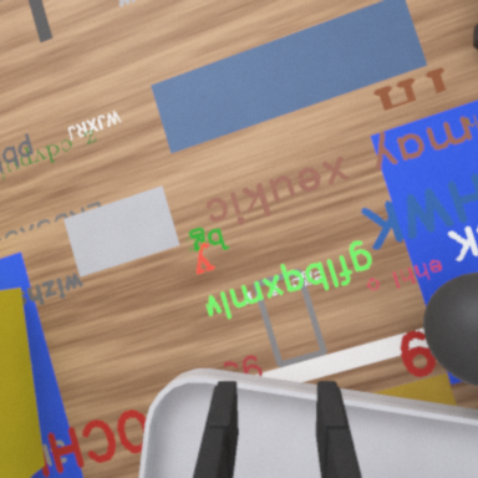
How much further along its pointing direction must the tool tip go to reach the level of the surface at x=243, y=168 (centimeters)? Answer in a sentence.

The surface at x=243, y=168 is 9.0 cm ahead.

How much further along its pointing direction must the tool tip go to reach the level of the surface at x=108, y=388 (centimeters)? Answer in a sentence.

The surface at x=108, y=388 is 6.4 cm ahead.

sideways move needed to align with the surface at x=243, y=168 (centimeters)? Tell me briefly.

1.6 cm to the left.

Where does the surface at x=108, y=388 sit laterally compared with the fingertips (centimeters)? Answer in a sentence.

I'd say 8.0 cm to the left.

